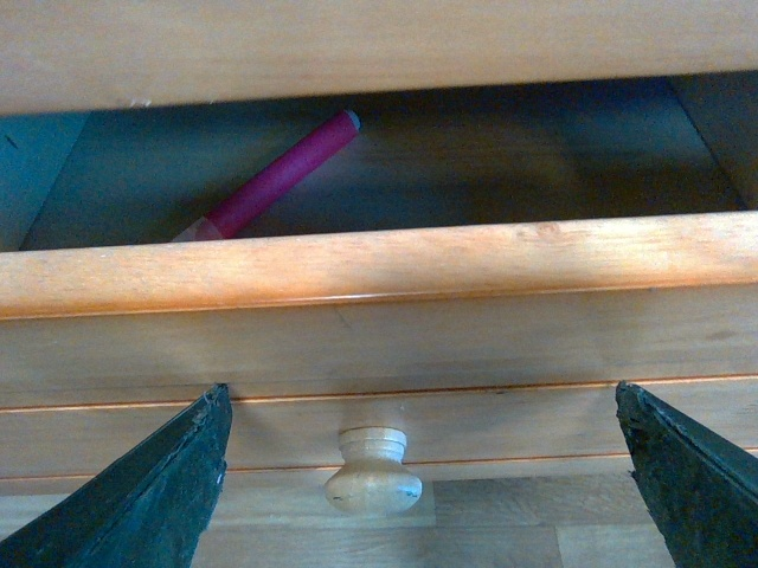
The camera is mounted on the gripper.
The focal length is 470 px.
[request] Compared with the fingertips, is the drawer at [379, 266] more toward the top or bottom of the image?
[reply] top
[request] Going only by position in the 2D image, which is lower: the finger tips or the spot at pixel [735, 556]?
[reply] the spot at pixel [735, 556]
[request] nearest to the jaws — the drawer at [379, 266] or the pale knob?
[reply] pale knob
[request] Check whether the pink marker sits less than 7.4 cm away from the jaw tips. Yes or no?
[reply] no
